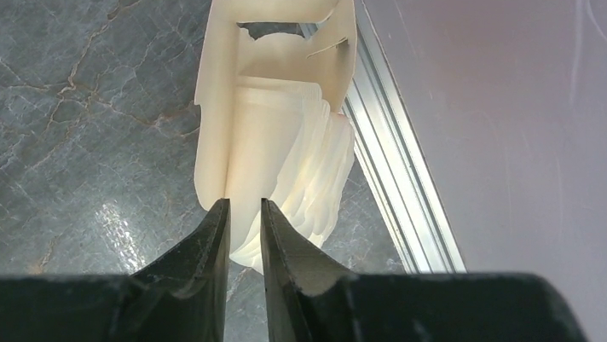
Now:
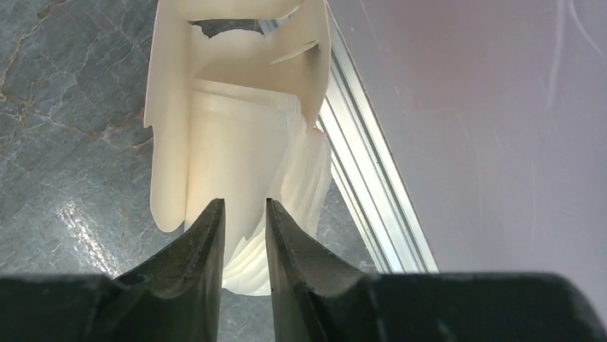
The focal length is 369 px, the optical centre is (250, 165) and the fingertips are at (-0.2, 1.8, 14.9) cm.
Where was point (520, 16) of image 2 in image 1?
[543, 18]
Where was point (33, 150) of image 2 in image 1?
[95, 134]
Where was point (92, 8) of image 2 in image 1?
[154, 11]
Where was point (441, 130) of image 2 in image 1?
[472, 133]
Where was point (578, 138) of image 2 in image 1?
[599, 136]
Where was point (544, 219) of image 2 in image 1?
[569, 219]
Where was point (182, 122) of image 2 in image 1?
[226, 114]
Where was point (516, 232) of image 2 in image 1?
[543, 232]
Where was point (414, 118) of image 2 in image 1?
[447, 123]
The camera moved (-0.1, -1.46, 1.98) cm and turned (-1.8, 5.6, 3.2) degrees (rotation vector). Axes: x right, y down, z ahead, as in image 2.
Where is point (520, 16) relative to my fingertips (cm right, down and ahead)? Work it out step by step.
Same point in image 1: (543, 18)
Lens distortion: small
Corrected for the turn = (543, 18) rotated by (1.8, -5.6, -3.2) degrees = (483, 0)
Shift in x = 483 - 520 = -37 px
Pixels from centre = 483 - 250 = 233 px
Depth = (focal length × move right - pixels from centre × move ahead) / shift = (369 × (-0.1) - 233 × 1.98) / (-37) = (-36.9 - 461.34) / (-37) = -498.24 / (-37) = 13.5 cm
Right of the camera = (x - centre x) × depth / focal length = (520 - 250) × 13.5 / 369 = 9.9 cm
Down from the camera = (y - centre y) × depth / focal length = (16 - 165) × 13.5 / 369 = -5.5 cm
Offset = (right, down, depth) - fingertips = (9.9, -5.5, 13.5) - (-0.2, 1.8, 14.9) = (10.1, -7.3, -1.4) cm
Would the fingertips close on that exact spot? no
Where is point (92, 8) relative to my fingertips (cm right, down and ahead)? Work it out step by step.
Same point in image 1: (154, 11)
Lens distortion: small
Corrected for the turn = (154, 11) rotated by (1.8, -5.6, -3.2) degrees = (103, -1)
Shift in x = 103 - 92 = 11 px
Pixels from centre = 103 - 250 = -147 px
Depth = (focal length × move right - pixels from centre × move ahead) / shift = (369 × (-0.1) - (-147) × 1.98) / 11 = (-36.9 - (-291.06)) / 11 = 254.16 / 11 = 23.1 cm
Right of the camera ≈ -10.0 cm
Down from the camera ≈ -10.0 cm
Offset = (right, down, depth) - fingertips = (-10.0, -10.0, 23.1) - (-0.2, 1.8, 14.9) = (-9.8, -11.8, 8.2) cm
Would the fingertips close on that exact spot? no
